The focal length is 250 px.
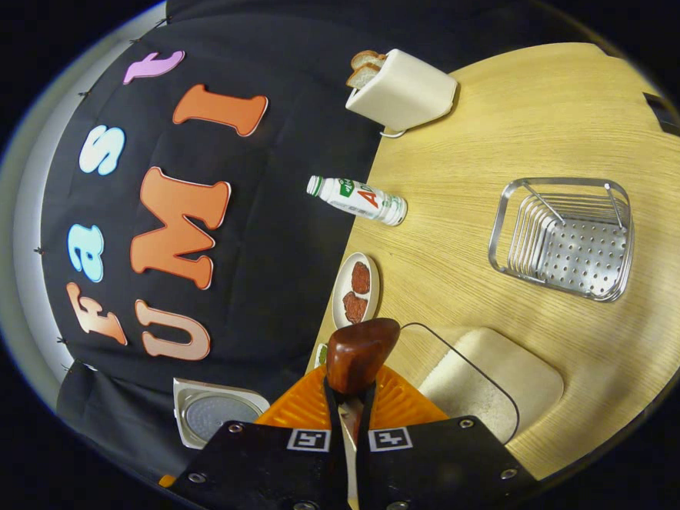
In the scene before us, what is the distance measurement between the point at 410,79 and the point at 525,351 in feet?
1.41

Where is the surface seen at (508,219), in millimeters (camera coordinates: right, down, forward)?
(186, -44, 222)

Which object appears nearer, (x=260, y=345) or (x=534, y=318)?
(x=534, y=318)

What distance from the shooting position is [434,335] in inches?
11.77

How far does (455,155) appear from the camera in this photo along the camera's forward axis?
31.9 cm

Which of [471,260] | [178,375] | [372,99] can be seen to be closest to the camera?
[471,260]

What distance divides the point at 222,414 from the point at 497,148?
2.474 feet

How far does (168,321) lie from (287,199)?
655 millimetres

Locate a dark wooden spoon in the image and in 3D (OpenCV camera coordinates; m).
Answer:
(355, 355), at (0.006, 0.045, 0.089)

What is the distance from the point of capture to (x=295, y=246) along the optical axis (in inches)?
28.22

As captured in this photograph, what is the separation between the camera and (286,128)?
588mm

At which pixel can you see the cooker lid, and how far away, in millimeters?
[214, 410], 384 millimeters

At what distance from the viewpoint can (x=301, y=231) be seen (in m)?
0.70

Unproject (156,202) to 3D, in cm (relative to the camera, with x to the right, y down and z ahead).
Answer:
(-54.9, -17.4, 56.2)

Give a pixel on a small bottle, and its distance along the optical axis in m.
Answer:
(355, 198), 0.388 m

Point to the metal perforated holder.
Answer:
(564, 237)

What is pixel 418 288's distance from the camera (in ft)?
1.17

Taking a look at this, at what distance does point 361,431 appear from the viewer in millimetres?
68

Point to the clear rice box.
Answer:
(491, 389)

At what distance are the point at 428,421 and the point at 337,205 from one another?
1.230ft

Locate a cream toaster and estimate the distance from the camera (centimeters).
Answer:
(400,90), 29.5 centimeters

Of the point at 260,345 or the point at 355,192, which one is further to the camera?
the point at 260,345

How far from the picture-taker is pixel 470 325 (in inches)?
9.71
